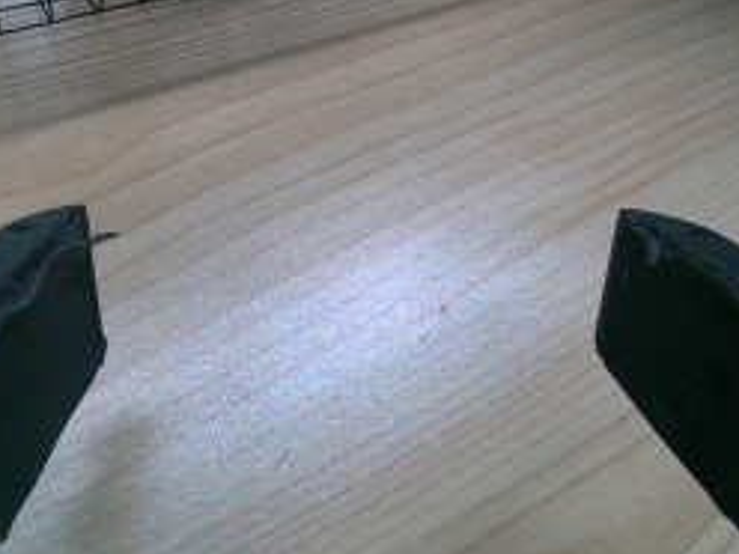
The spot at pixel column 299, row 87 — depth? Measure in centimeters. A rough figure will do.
18 centimeters
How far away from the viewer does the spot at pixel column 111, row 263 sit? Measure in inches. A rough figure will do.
5 inches
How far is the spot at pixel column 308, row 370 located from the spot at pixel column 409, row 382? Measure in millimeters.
22 millimeters
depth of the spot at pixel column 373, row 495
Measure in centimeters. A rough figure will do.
13 centimeters
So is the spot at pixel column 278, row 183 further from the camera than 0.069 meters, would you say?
yes
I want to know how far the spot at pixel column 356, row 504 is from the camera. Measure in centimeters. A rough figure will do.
13 centimeters
